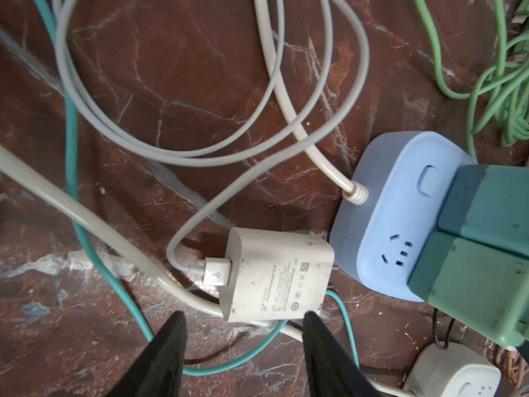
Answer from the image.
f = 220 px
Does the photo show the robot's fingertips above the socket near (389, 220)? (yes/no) No
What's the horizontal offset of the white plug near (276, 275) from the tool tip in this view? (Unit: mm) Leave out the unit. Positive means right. +18
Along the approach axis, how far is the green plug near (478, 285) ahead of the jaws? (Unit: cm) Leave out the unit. 2.3
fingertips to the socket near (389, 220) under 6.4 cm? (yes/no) No
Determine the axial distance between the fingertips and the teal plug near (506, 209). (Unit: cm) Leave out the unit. 3.7
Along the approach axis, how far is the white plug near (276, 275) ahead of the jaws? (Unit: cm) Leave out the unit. 2.9
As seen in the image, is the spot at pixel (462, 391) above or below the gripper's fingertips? Below
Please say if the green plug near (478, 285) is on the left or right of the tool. right
